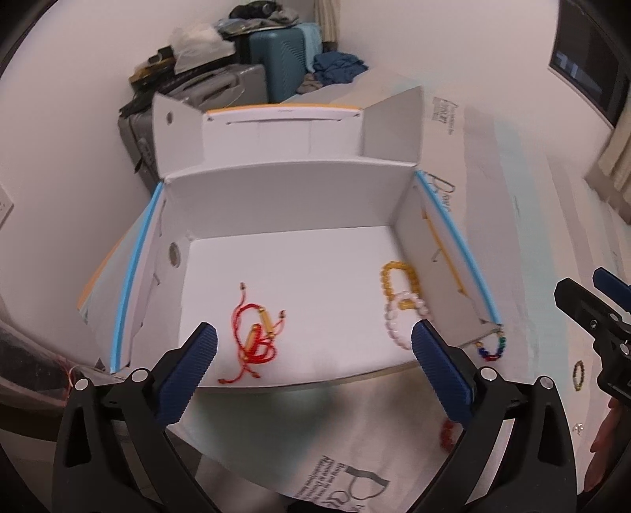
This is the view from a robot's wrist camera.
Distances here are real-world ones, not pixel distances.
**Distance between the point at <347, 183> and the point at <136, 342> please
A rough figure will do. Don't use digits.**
Three hundred six millimetres.

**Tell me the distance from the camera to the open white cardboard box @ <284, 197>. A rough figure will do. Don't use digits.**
Three hundred fifteen millimetres.

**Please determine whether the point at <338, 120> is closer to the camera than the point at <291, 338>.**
No.

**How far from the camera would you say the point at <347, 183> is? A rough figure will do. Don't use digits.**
Three hundred eight millimetres.

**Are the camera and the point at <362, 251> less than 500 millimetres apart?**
Yes.

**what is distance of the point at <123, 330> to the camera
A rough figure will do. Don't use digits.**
One hundred fifty-four millimetres.

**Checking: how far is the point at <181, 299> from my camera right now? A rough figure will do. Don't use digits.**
Two hundred ninety-one millimetres.

